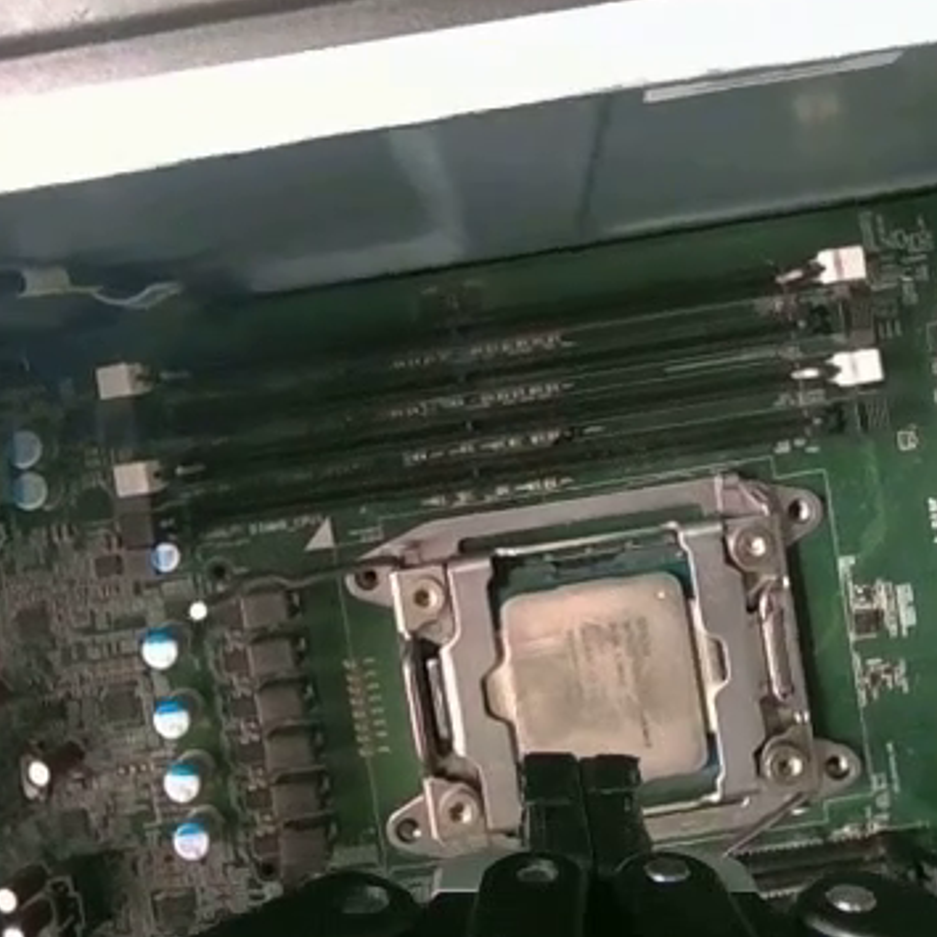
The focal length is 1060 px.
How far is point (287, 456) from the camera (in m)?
0.228
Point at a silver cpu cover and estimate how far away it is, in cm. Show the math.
Pixel: (665, 663)
Opposite edges: (410, 701), (798, 642)
Apparent size = sqrt((798 - 410)^2 + (701 - 642)^2) = 392 px
Physical size: about 8.3 cm
Distance from the camera = focal length * physical size / apparent size = 1060 * 8.3 / 392 = 22.4 cm
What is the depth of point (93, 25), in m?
0.077
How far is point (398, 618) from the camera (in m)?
0.223
